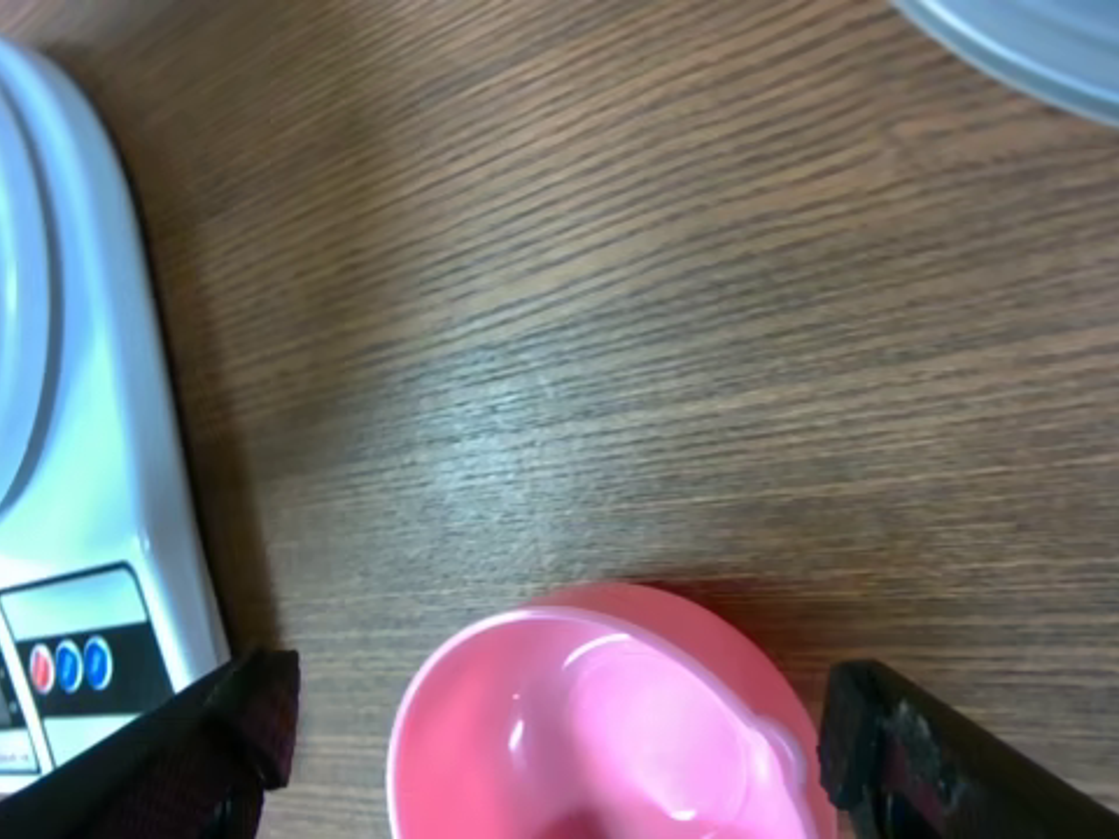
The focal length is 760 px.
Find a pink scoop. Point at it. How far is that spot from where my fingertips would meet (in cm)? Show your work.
Where the fingertips would meet: pixel (559, 695), depth ≈ 9.5 cm
Pink scoop: pixel (581, 732), depth ≈ 14.5 cm
Forward = object depth - fingertip depth = 14.5 - 9.5 = 5.0 cm
Right of the fingertips ≈ 0.4 cm
Down from the fingertips ≈ 2.6 cm
Total distance = √(forward² + right² + down²) = √(5.0² + 0.4² + 2.6²) = 5.6 cm
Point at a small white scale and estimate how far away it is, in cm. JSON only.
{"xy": [47, 625], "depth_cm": 20.0}
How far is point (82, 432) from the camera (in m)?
0.185
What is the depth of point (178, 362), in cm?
20.2
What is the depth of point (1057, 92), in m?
0.107
